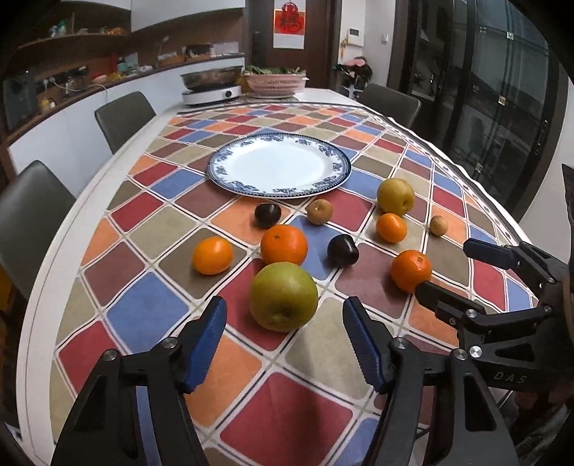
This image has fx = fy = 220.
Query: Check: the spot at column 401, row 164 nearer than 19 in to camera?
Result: Yes.
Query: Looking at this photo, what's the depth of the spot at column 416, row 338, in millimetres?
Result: 148 mm.
